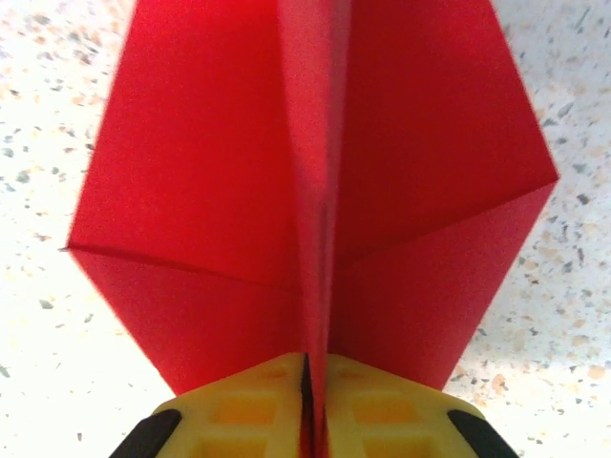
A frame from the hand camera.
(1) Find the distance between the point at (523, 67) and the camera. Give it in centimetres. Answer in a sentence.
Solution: The point at (523, 67) sits about 8.2cm away.
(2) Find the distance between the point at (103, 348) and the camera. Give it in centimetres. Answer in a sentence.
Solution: The point at (103, 348) sits about 10.5cm away.
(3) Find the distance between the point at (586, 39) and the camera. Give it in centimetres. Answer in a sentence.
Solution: The point at (586, 39) sits about 8.0cm away.
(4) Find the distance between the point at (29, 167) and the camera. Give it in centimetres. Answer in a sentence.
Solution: The point at (29, 167) sits about 9.6cm away.
